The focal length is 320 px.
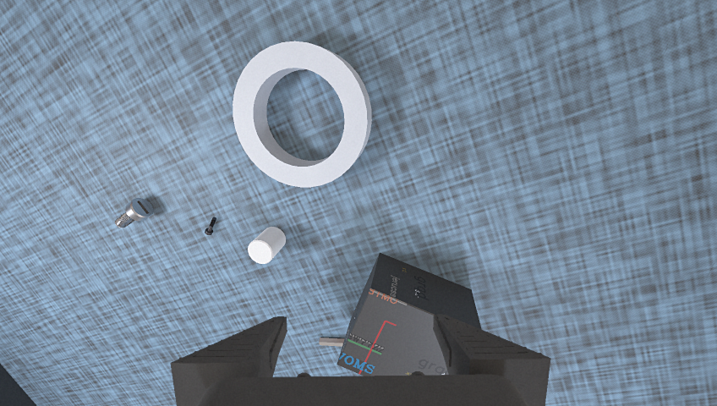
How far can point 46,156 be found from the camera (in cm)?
33.8

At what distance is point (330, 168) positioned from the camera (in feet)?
0.847

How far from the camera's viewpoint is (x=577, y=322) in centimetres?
29.0

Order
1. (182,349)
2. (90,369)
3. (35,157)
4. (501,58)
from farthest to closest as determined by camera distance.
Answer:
(90,369), (182,349), (35,157), (501,58)

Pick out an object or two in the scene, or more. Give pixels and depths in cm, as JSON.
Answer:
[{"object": "cylinder", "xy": [266, 245], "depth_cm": 28.6}, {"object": "bolt", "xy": [210, 229], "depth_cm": 32.4}, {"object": "box", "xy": [402, 320], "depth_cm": 25.2}]

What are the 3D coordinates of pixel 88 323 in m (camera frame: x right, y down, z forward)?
(-0.359, 0.160, 0.419)

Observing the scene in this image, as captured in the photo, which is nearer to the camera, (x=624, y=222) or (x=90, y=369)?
(x=624, y=222)

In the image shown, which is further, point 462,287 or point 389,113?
point 462,287

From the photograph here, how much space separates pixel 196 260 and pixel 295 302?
0.391 ft

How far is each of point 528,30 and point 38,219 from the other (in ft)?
1.766

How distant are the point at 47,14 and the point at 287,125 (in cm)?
23.9

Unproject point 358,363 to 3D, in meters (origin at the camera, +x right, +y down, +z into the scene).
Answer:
(0.000, 0.140, 0.276)

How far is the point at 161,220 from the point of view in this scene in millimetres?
339

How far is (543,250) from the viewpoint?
27.3cm

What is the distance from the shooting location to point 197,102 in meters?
0.286

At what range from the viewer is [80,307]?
411 millimetres

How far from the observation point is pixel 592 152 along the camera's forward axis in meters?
0.240

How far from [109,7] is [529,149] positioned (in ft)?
1.219
